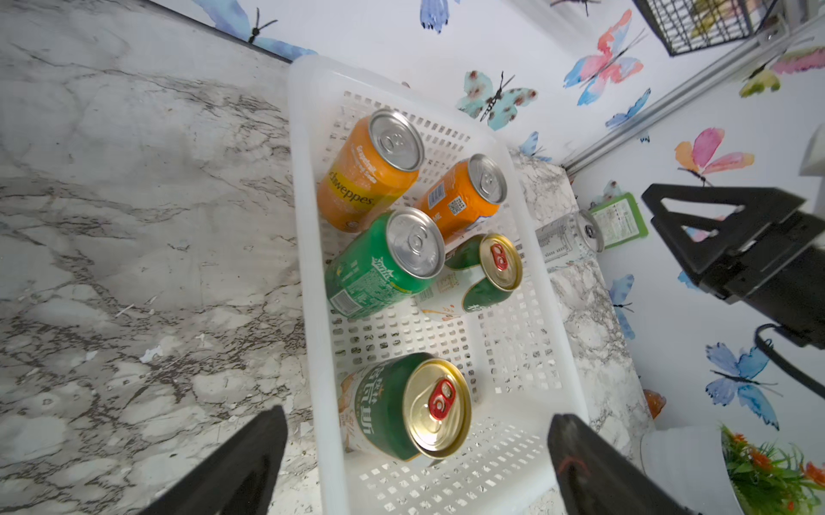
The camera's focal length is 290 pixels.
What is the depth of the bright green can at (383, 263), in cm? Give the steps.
True span ≈ 5.4 cm
Endpoints: (367, 229), (400, 300)
Span in pixels = √((400 - 367)² + (300 - 229)²) = 78 px
Depth = focal length · true span / span in pixels = 290 · 5.4 / 78 = 20.1 cm
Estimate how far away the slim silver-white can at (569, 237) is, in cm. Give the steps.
True span ≈ 5.2 cm
Endpoints: (561, 217), (578, 261)
Span in pixels = √((578 - 561)² + (261 - 217)²) = 47 px
Depth = focal length · true span / span in pixels = 290 · 5.2 / 47 = 32.1 cm
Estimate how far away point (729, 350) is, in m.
0.532
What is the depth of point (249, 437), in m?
0.081
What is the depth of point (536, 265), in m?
0.319
